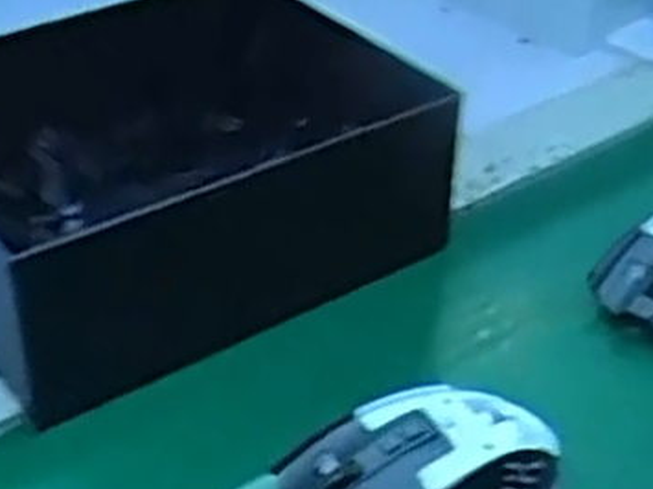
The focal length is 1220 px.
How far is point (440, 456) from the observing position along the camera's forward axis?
44.6 cm

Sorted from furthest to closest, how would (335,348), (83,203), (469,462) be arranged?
(83,203) > (335,348) > (469,462)

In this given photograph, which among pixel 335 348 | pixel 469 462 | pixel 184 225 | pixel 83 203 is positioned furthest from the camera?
pixel 83 203

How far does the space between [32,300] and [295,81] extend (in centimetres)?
23.7

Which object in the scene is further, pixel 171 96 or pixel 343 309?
pixel 171 96

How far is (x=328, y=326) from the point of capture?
551 millimetres

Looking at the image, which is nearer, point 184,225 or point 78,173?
point 184,225

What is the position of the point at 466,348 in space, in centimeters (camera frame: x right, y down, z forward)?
(6.4, 4.8, 55.9)

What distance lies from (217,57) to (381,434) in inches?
10.50

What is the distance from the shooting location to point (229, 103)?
66.2 cm

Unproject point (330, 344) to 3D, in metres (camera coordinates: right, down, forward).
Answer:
(0.002, 0.045, 0.550)

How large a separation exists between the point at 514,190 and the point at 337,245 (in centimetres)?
14.1

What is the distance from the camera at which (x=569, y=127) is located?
2.310ft

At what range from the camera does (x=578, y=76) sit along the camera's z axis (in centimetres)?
79.6

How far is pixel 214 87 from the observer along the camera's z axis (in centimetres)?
65.4

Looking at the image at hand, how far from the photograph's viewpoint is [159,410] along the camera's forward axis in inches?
20.45

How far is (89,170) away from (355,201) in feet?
0.511

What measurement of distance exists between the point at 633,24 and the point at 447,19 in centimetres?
12.7

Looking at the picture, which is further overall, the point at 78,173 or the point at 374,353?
the point at 78,173

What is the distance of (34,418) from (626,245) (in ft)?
0.922

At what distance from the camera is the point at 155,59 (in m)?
0.635

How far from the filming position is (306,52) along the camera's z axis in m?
0.641

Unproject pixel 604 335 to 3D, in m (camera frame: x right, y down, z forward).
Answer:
(0.125, 0.041, 0.550)
